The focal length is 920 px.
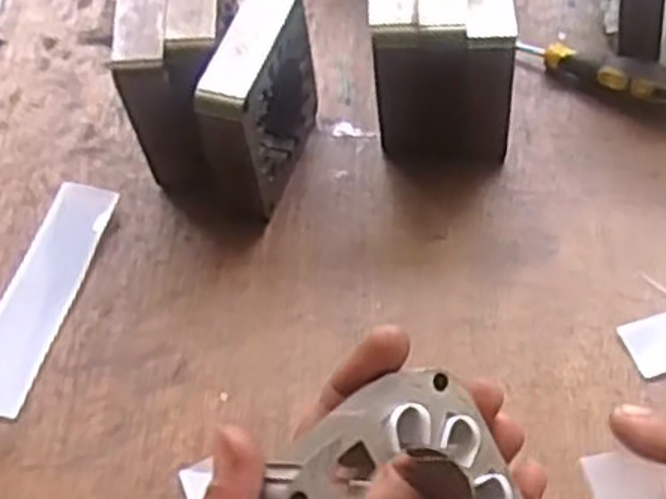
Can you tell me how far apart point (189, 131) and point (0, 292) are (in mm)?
112

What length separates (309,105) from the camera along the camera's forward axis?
0.473 m

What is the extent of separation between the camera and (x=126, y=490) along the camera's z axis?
0.376 meters

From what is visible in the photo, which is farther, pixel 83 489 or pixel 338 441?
pixel 83 489

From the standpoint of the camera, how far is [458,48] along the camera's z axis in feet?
1.307

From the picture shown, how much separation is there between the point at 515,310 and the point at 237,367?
122 mm

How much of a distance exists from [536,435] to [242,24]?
0.690 ft

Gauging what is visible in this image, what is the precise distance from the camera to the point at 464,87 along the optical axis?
41.4 cm

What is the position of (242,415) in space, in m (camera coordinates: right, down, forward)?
(-0.037, 0.069, 0.389)

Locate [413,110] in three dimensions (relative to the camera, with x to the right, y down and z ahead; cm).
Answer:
(3.8, -6.3, 43.1)

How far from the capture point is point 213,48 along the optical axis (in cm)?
40.0

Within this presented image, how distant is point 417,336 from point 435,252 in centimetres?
4.8

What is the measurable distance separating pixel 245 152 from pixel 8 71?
0.173 meters

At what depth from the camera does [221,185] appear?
423 millimetres

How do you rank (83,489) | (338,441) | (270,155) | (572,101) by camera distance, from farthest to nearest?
(572,101) → (270,155) → (83,489) → (338,441)

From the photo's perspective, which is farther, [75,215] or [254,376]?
[75,215]

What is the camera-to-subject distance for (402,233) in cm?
43.5

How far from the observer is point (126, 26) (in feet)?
1.356

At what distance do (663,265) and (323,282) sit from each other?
15.5 centimetres

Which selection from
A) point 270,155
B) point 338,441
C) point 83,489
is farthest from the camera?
point 270,155

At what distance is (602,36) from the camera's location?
497mm

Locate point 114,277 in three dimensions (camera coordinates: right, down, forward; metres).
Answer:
(-0.094, 0.014, 0.434)

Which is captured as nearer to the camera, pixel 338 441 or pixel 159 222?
pixel 338 441
